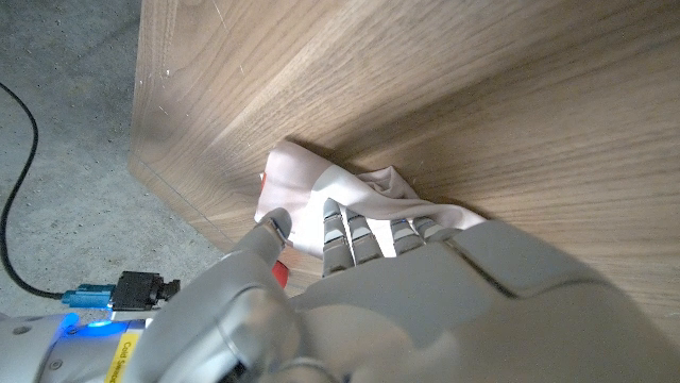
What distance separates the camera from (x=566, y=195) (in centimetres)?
14.2

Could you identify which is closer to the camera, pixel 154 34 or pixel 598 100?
pixel 598 100

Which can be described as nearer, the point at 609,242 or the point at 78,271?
the point at 609,242

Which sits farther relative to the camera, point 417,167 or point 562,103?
point 417,167

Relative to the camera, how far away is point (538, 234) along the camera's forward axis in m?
0.170

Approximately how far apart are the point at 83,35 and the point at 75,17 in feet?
0.163

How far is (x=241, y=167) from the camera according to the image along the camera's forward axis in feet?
1.050

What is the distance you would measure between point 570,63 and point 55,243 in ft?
3.477

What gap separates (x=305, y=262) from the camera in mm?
461

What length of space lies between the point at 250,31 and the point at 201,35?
56 mm

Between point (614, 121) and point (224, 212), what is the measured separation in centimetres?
53.4

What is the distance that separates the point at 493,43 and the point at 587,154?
0.075 m

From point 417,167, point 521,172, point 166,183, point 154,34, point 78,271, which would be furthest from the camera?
point 78,271

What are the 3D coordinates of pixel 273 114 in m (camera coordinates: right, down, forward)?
(-0.056, -0.070, 0.215)

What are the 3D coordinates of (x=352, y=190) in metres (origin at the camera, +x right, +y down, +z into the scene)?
(0.013, -0.005, 0.173)

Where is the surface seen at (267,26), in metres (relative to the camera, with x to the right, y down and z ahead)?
(-0.045, -0.106, 0.159)

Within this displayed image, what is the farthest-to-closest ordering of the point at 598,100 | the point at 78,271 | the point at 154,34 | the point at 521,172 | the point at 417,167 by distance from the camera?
1. the point at 78,271
2. the point at 154,34
3. the point at 417,167
4. the point at 521,172
5. the point at 598,100

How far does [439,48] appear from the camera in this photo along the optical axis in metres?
0.122

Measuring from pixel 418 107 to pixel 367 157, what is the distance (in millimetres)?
60

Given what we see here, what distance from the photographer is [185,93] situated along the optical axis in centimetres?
26.1

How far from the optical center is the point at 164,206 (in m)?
0.809

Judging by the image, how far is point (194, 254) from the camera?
84.4cm

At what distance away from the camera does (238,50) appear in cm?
18.4
